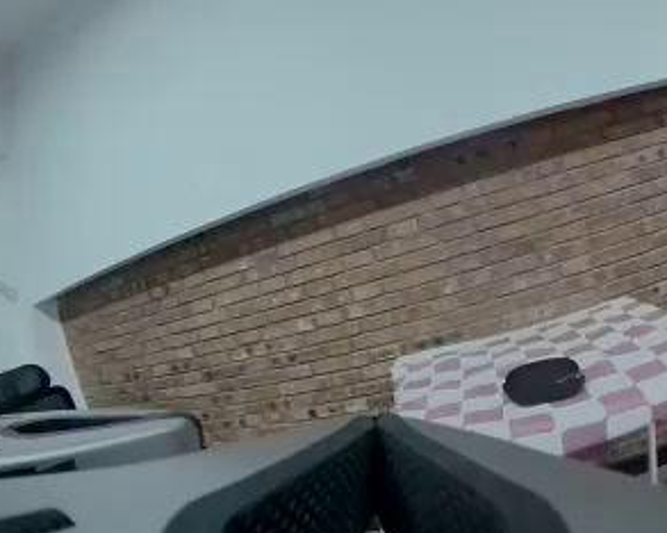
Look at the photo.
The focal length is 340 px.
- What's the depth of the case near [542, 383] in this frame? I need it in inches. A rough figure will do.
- approx. 24in
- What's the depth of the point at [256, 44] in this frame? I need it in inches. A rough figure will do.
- approx. 45in
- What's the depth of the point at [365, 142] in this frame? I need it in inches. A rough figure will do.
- approx. 41in
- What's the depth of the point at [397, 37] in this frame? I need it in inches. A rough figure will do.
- approx. 39in
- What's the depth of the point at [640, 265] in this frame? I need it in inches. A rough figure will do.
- approx. 36in
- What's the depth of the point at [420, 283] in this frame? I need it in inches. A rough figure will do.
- approx. 46in
